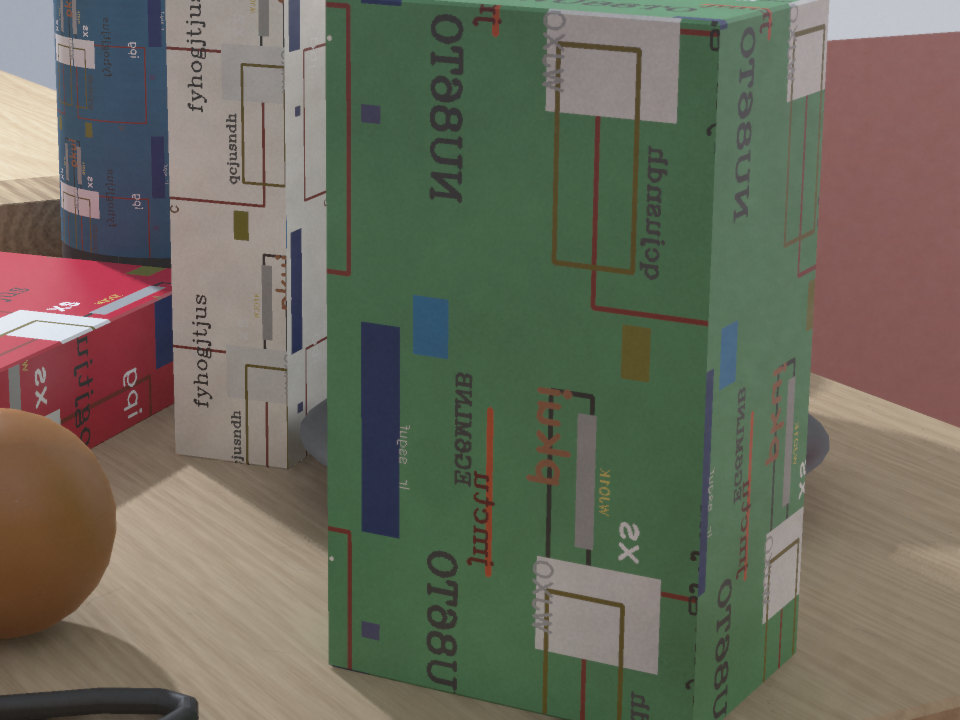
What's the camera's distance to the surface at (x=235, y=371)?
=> 0.712 m
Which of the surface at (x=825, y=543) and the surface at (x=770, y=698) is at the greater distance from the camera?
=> The surface at (x=825, y=543)
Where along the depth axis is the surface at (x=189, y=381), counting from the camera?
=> 0.718 m
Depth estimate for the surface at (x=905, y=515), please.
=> 0.680 m
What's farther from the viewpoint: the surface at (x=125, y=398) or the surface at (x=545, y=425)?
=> The surface at (x=125, y=398)
